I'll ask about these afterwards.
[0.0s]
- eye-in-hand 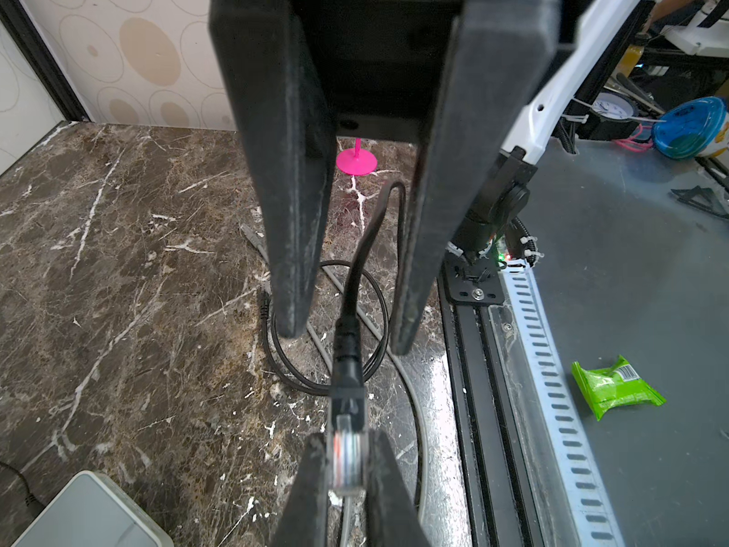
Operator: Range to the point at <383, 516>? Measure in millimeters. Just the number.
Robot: 63
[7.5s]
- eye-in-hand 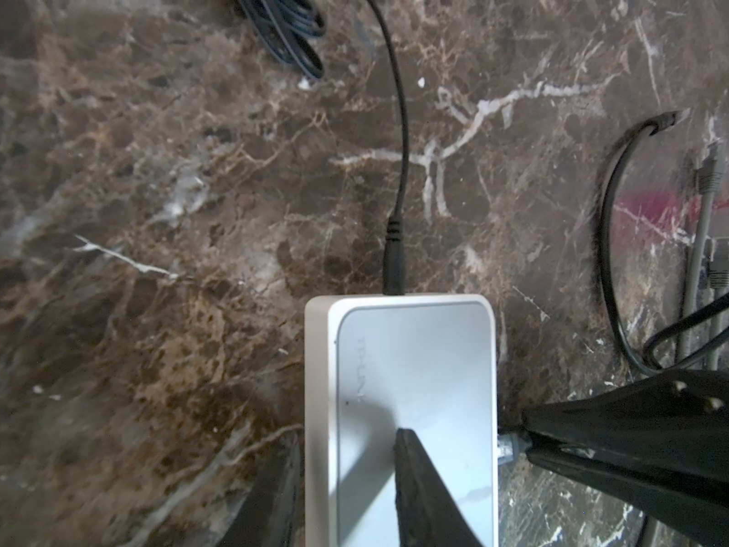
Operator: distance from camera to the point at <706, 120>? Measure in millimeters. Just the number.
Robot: 292
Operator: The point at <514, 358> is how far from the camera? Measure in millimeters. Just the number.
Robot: 161
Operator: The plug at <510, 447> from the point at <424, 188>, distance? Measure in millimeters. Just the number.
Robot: 109
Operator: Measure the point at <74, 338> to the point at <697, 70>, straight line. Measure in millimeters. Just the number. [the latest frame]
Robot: 456
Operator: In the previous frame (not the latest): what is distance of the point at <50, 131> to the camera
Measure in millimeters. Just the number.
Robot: 559
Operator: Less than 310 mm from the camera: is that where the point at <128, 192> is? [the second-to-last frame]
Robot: no
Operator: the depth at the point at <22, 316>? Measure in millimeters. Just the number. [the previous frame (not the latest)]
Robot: 338
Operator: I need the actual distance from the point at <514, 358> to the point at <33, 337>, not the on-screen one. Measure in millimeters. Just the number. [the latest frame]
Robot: 184
